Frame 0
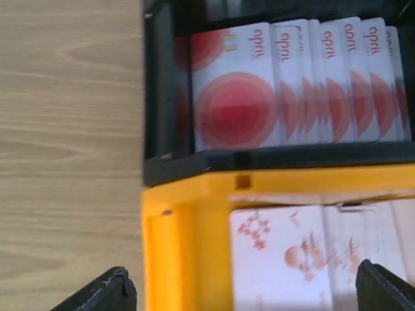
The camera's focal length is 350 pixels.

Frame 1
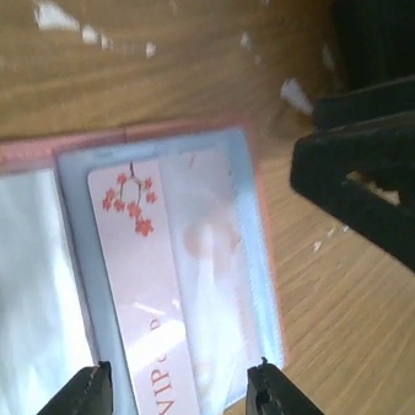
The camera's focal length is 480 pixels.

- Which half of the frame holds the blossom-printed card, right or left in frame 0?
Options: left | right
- right
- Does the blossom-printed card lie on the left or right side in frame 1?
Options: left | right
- left
